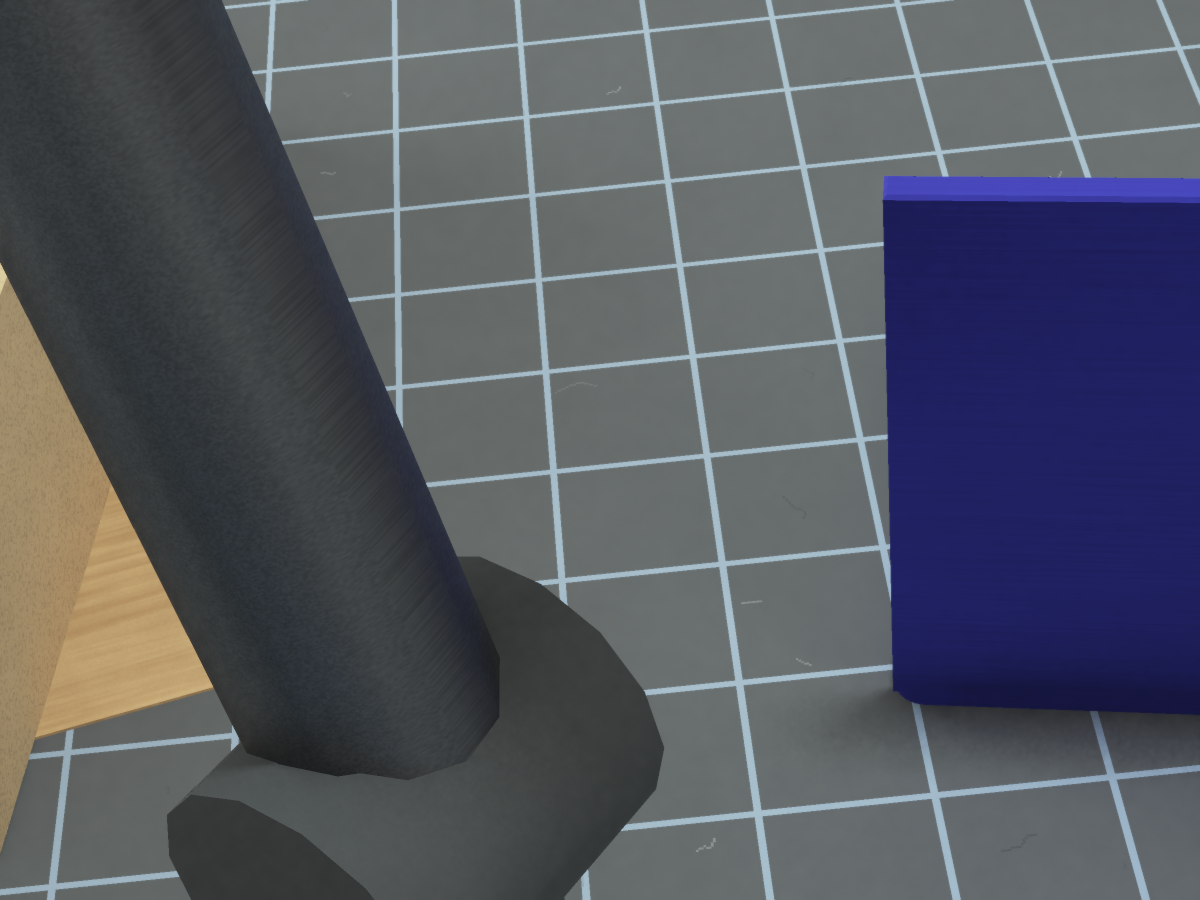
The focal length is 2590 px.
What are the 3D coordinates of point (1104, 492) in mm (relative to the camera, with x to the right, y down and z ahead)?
(137, 12, 702)

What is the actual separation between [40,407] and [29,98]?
41.7cm

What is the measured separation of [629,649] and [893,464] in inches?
6.01

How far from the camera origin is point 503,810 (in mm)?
505

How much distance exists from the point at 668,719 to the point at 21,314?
23.8cm

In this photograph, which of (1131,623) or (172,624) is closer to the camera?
(1131,623)

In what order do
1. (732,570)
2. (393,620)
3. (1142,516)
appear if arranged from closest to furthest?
(393,620)
(1142,516)
(732,570)

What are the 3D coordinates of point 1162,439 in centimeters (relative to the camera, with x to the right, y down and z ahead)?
(14.8, -0.3, 68.2)

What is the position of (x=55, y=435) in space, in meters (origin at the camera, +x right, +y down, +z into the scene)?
(-0.176, -0.005, 0.840)

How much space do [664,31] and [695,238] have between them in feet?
0.465

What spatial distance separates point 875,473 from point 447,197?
22.9 cm

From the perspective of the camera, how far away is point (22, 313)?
2.653ft

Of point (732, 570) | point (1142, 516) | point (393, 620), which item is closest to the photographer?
point (393, 620)

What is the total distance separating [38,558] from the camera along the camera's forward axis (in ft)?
2.694

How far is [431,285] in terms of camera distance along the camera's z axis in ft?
3.180

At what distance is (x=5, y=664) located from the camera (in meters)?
0.789

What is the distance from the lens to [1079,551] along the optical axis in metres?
0.724

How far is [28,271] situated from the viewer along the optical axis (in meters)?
0.443

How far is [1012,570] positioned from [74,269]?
1.206ft

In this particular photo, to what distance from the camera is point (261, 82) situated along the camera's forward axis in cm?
107.9

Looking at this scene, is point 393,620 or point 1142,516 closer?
point 393,620

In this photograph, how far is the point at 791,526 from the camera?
85.9 cm

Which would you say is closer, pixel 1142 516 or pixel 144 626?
pixel 1142 516
